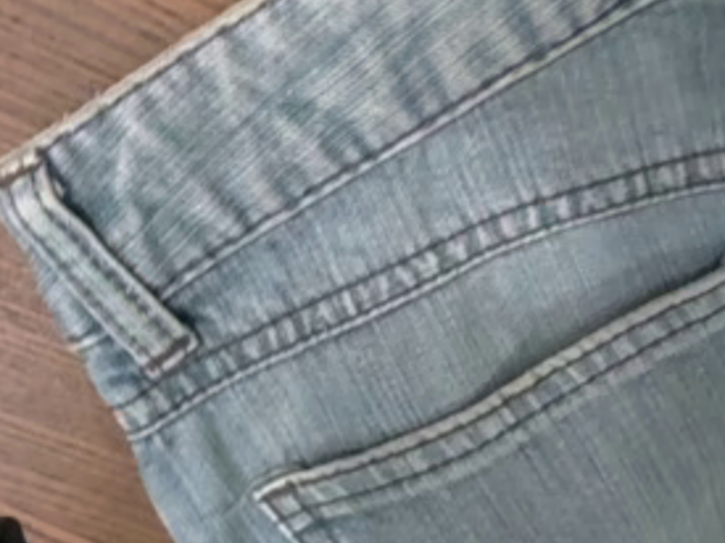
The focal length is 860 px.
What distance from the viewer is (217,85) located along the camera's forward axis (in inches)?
6.91

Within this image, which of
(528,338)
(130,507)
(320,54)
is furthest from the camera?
(130,507)

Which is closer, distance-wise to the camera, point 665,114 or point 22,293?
point 665,114

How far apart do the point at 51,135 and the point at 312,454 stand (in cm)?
9.2

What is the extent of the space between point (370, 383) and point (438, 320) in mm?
22

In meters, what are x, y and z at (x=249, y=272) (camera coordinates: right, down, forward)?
(-0.024, 0.000, 0.192)

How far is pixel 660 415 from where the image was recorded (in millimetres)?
200

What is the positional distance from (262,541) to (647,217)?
0.396 feet

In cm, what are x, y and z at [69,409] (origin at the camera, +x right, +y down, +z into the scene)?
(-6.8, 3.2, 20.9)

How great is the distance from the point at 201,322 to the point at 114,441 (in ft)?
0.131

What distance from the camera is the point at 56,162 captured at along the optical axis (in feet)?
0.603

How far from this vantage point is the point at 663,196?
0.605 ft

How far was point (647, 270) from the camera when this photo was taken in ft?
0.624

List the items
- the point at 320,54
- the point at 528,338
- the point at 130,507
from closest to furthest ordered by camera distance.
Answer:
the point at 320,54
the point at 528,338
the point at 130,507

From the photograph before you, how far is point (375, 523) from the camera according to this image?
211 millimetres

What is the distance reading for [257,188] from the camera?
18.3cm

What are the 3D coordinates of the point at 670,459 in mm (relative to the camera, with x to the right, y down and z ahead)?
(76, 46, 204)

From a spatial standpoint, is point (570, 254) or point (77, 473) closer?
point (570, 254)

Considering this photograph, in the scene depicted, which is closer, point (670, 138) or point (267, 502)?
point (670, 138)

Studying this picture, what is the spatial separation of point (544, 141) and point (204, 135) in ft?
0.232

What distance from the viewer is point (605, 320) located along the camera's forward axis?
0.194 m

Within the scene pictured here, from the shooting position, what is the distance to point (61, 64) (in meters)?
0.182

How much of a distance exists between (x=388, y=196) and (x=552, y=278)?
1.64 inches
